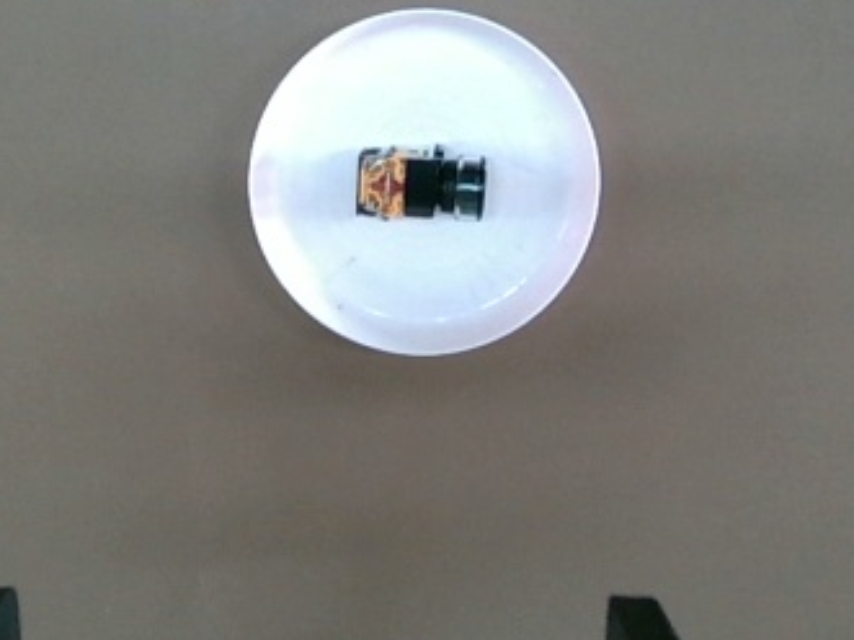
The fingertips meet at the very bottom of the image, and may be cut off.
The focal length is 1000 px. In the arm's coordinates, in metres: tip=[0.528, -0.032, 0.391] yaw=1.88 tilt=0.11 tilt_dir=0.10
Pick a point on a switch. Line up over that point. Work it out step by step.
Switch: pixel (416, 187)
Where the gripper would land: (375, 218)
Gap right in the image ≈ 0.022 m
Gap up in the image ≈ 0.016 m
Image right, in the arm's axes = (cos(yaw), sin(yaw)) = (cos(1.88), sin(1.88)) = (-0.304, 0.953)
Image up, in the arm's axes = (-sin(yaw), cos(yaw)) = (-0.953, -0.304)
Move = gap right × image right + gap up × image up = 0.022 × (-0.304, 0.953) + 0.016 × (-0.953, -0.304) = (-0.022, 0.016) m
New position = tip + move = (0.528, -0.032) + (-0.022, 0.016) = (0.506, -0.016) m
Length of the move = √((-0.022)² + 0.016²) = 0.027 m
Already lined up (within 0.02 m)? 0.027 ≥ 0.02, so no
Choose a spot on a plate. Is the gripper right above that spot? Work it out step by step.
Plate: pixel (331, 280)
Where the gripper would land: (375, 218)
Gap right in the image ≈ -0.025 m
Gap up in the image ≈ -0.040 m
Image right, in the arm's axes = (cos(yaw), sin(yaw)) = (cos(1.88), sin(1.88)) = (-0.304, 0.953)
Image up, in the arm's axes = (-sin(yaw), cos(yaw)) = (-0.953, -0.304)
Move = gap right × image right + gap up × image up = -0.025 × (-0.304, 0.953) + (-0.040) × (-0.953, -0.304) = (0.046, -0.012) m
New position = tip + move = (0.528, -0.032) + (0.046, -0.012) = (0.574, -0.044) m
Length of the move = √(0.046² + (-0.012)²) = 0.048 m
Lined up (within 0.02 m)? 0.048 ≥ 0.02, so no
